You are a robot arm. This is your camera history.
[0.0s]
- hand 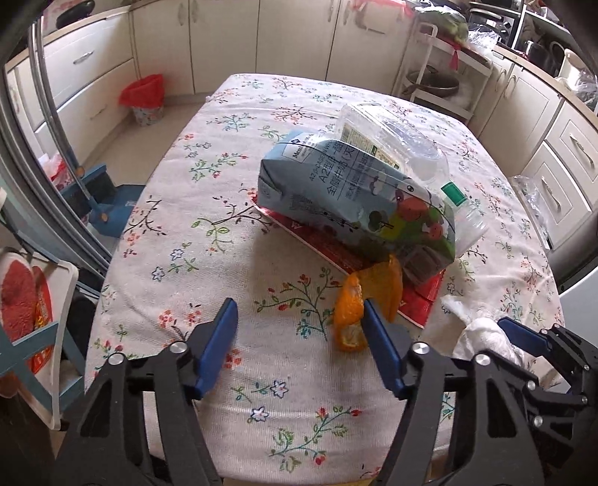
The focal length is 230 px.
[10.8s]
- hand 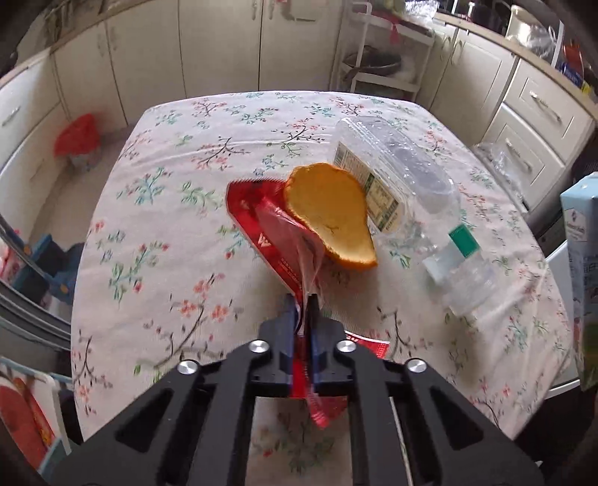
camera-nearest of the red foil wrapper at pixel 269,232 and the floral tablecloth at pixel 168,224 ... the red foil wrapper
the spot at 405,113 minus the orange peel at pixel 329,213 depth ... 6.8 in
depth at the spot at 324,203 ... 5.5 in
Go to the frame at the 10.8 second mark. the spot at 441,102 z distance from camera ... 28.9 in
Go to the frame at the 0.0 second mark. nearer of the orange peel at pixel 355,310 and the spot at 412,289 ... the orange peel at pixel 355,310
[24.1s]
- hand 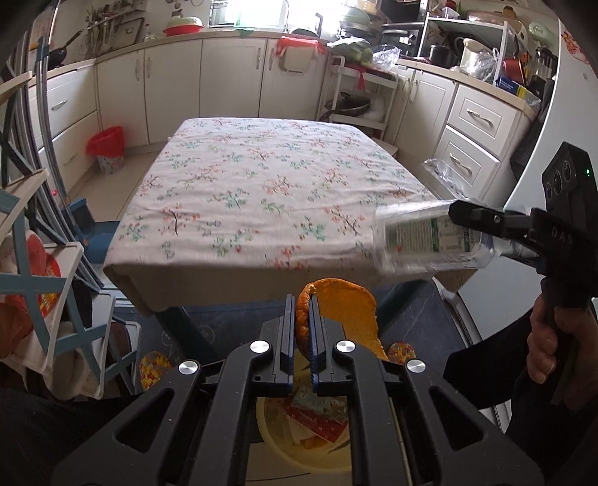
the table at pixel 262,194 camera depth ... 11.6 in
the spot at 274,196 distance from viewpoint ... 11.7 in
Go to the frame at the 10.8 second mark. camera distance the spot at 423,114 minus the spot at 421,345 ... 8.1 in
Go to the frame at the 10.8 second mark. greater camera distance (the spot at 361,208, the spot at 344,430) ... the spot at 361,208
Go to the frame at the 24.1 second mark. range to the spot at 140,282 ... 7.9 in
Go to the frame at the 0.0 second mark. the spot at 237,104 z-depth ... 10.1 in
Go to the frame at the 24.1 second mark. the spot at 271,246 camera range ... 8.9 in
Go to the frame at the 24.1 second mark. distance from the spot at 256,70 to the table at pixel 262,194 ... 47.8 in
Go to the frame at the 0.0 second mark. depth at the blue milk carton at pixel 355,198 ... 4.9 in
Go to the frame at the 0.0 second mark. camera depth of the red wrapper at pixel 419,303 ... 5.4 in
